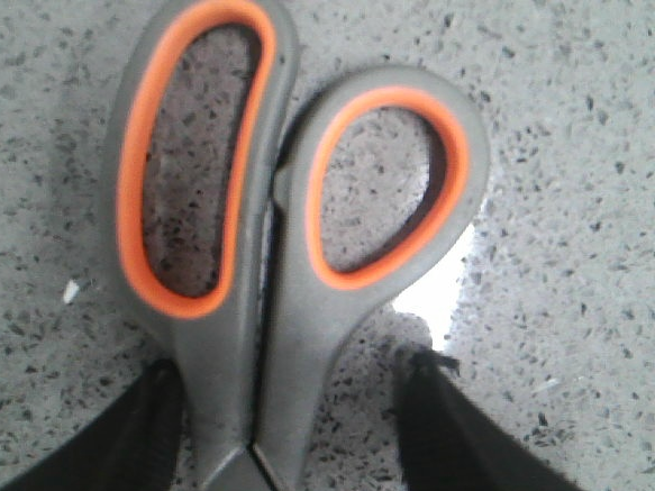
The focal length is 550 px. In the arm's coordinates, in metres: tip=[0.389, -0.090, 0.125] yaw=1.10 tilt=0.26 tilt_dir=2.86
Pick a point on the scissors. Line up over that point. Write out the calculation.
Scissors: pixel (263, 338)
Going straight down, the gripper lands at: (294, 403)
Offset right in the picture ≈ -0.007 m
Offset up in the picture ≈ 0.013 m
Picture right, in the arm's axes = (cos(yaw), sin(yaw)) = (cos(1.10), sin(1.10)) = (0.454, 0.891)
Picture up, in the arm's axes = (-sin(yaw), cos(yaw)) = (-0.891, 0.454)
Move = offset right × picture right + offset up × picture up = -0.007 × (0.454, 0.891) + 0.013 × (-0.891, 0.454) = (-0.015, 0.000) m
Goal = tip + move = (0.389, -0.090) + (-0.015, 0.000) = (0.374, -0.090) m
Distance to move = √((-0.015)² + 0.000²) = 0.015 m
Lined up before the move (within 0.02 m)? 0.015 < 0.02, so yes
